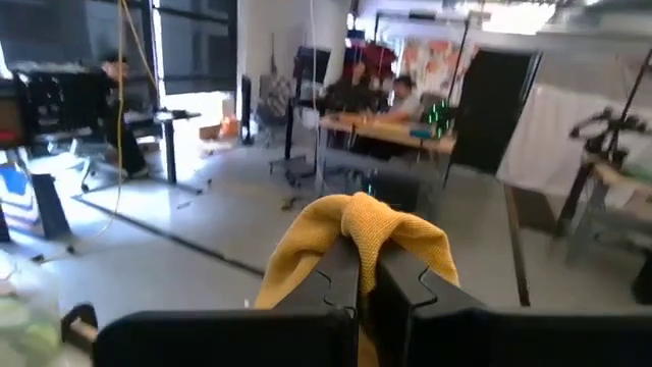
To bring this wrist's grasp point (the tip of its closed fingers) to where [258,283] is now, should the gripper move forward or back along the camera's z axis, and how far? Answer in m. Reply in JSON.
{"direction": "forward", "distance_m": 2.071}

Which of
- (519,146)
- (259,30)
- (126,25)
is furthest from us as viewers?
(259,30)

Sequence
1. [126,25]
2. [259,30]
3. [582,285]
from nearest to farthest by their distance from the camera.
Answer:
[582,285]
[126,25]
[259,30]

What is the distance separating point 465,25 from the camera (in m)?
3.62

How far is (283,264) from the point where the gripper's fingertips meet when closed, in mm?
33

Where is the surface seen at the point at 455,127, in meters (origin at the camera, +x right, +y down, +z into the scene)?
(1.043, -0.469, 2.794)

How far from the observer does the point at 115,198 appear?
118.09 inches

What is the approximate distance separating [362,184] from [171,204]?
1.78 m

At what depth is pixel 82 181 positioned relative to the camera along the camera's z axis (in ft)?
9.91

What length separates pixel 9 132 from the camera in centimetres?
184.3

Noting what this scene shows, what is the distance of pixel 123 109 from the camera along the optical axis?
2.48 metres

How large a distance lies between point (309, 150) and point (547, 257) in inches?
116.39

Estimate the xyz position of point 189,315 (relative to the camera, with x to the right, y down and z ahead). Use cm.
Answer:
(-1.5, 1.4, 3.5)

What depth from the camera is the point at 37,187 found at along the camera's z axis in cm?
219.8

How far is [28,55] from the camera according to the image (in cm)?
290.6

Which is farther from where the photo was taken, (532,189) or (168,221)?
(532,189)

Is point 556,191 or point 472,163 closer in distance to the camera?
point 472,163

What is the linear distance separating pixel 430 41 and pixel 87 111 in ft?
10.83

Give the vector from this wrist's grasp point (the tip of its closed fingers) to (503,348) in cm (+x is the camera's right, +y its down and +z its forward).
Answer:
(0.8, -0.1, -7.3)

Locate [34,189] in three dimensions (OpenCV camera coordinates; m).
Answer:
(-1.987, 0.037, 2.185)

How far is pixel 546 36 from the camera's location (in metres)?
3.47

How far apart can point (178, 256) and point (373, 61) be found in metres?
2.59

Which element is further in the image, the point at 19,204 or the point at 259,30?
the point at 259,30

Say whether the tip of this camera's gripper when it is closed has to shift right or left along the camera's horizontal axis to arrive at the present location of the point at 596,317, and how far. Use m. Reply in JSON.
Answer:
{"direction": "right", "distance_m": 0.018}

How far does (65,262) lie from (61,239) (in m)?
0.31

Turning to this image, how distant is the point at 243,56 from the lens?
4807mm

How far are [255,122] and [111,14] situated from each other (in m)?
2.19
